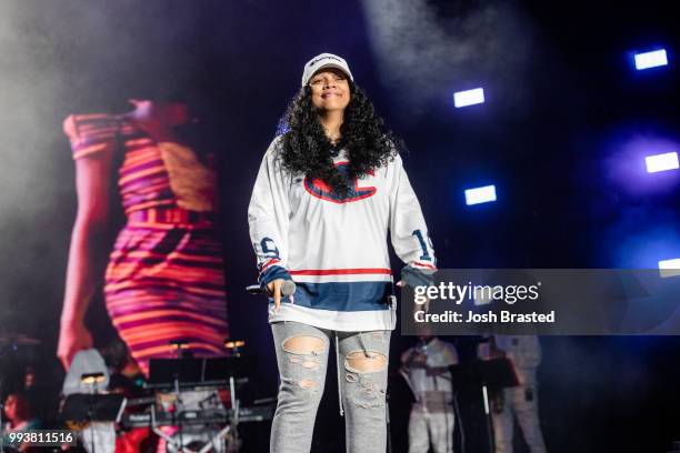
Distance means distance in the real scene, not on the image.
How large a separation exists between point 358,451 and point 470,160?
459 cm

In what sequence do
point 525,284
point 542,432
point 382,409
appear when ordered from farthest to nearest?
point 542,432 → point 525,284 → point 382,409

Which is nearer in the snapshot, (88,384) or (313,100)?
(313,100)

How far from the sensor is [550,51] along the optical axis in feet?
20.4

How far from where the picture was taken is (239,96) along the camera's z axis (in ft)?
25.6

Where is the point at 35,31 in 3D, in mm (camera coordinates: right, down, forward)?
(-2948, -1885, 7344)

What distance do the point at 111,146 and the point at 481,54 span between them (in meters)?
3.82

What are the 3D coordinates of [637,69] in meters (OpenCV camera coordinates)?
(2.29, -1.21, 5.85)

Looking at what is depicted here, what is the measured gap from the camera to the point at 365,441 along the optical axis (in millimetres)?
2260

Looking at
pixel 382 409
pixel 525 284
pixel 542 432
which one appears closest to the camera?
pixel 382 409

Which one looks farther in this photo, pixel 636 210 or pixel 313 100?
pixel 636 210

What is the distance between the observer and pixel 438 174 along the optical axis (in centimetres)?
671

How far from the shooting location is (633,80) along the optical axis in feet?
19.3

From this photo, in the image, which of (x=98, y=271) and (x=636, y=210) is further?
(x=98, y=271)

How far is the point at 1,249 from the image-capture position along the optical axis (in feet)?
25.0

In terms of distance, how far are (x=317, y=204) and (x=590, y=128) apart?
166 inches

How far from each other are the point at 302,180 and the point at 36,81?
5824 mm

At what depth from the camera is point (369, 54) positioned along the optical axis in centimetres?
690

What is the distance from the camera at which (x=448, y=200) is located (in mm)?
6703

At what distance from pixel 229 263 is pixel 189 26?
242 centimetres

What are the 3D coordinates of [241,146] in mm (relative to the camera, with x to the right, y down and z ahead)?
(-1009, -826, 7793)

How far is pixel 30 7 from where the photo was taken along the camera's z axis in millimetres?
7320

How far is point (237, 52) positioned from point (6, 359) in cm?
379
